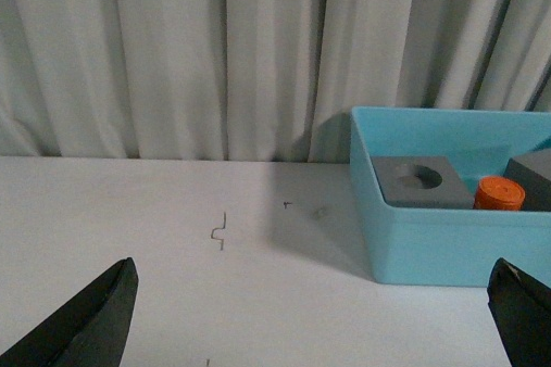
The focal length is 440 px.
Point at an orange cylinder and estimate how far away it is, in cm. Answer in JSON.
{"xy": [501, 192], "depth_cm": 45.0}
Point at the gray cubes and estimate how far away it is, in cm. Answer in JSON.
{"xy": [418, 181], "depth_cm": 48.9}
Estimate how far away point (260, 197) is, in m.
0.58
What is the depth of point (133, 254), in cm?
48.4
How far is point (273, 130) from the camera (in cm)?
62.6
